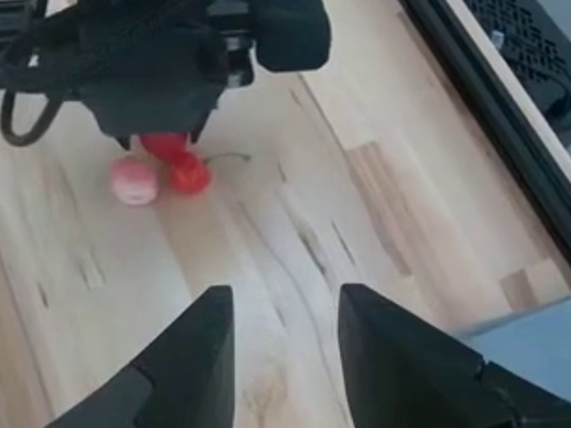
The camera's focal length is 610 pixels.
Checking: how far is point (429, 66) from my camera right now, in metres?
About 0.443 meters from the camera.
Find the distance between the folded grey cloth seen at (547, 338) and the camera. Report lengths in metres.
The depth is 0.362 meters.
Is point (538, 397) nearer to the camera than point (479, 113), or the other way round?
Point (538, 397) is nearer the lens.
What is the depth value of point (444, 173), in metres?
It's 0.416 meters away.
What's the range from the camera to point (555, 196), in metres?
0.403 meters from the camera.
How far is point (256, 419) from me, looking through this camera, in metres?
About 0.348 meters from the camera.
